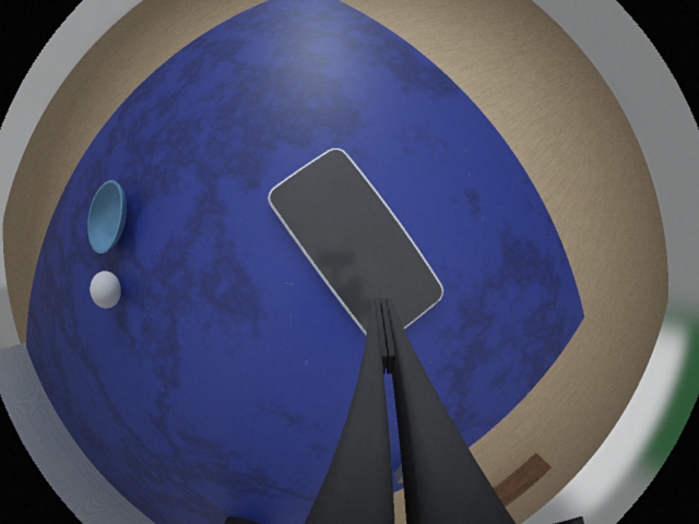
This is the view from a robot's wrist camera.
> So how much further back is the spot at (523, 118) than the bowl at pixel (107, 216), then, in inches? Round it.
28 inches
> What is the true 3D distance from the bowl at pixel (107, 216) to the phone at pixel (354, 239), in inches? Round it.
11 inches
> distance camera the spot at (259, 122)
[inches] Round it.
7 inches
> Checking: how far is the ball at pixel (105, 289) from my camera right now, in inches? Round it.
5 inches
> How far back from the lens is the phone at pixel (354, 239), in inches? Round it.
7 inches
